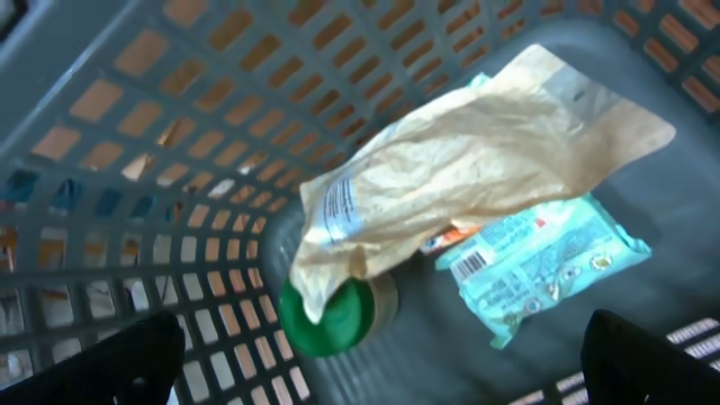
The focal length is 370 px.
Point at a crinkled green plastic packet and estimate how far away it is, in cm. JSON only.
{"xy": [554, 248], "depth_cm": 25.0}
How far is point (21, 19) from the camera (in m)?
0.14
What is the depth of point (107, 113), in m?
0.19
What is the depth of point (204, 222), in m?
0.30
